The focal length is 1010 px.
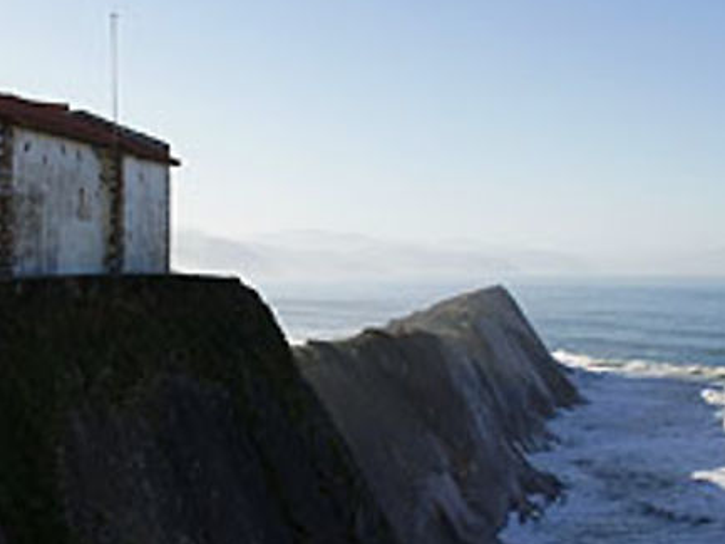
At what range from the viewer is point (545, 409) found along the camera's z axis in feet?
222

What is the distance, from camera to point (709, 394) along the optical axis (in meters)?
80.4

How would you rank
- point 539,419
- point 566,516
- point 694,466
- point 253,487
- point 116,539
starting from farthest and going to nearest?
1. point 539,419
2. point 694,466
3. point 566,516
4. point 253,487
5. point 116,539

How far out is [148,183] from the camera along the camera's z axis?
28.6 meters

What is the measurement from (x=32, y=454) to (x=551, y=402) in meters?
59.3

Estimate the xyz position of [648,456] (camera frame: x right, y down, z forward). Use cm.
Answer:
(1482, 971, 5479)

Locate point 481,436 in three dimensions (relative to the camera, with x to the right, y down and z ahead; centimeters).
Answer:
(519, 733, 4562)

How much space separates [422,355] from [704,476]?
14.1 meters

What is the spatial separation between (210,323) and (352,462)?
509cm

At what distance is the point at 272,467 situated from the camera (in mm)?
19362

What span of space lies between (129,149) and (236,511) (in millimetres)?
12678

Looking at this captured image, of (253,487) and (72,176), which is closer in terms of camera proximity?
(253,487)

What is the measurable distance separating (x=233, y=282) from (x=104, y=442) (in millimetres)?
7089

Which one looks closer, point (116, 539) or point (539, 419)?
point (116, 539)

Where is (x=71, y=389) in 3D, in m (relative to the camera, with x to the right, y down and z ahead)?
(-4.84, 1.95, 16.23)

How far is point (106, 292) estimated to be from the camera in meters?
18.4

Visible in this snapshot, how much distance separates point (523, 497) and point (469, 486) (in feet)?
14.2

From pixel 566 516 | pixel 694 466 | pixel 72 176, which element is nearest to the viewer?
pixel 72 176

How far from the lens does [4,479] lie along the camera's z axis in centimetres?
1424

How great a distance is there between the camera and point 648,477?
4910 centimetres

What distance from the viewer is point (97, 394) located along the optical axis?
16.7m

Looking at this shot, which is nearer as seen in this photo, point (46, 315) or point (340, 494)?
point (46, 315)

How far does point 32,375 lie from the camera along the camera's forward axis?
1570cm
